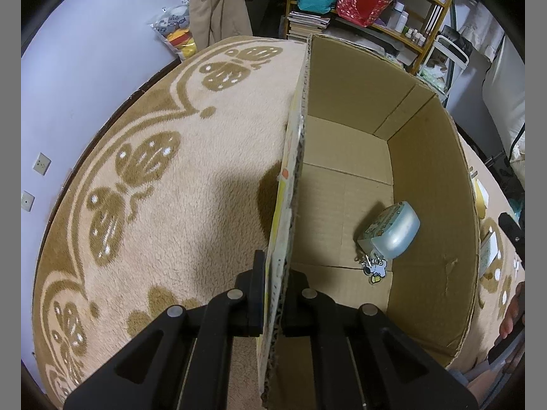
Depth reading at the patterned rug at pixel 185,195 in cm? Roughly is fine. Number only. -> 19
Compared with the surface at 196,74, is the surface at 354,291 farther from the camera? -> no
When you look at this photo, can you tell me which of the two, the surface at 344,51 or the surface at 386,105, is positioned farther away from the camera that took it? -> surface at 386,105
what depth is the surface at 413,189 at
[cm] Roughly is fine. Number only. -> 16
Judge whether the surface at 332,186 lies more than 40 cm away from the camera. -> no
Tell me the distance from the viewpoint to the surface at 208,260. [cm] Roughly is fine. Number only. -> 17
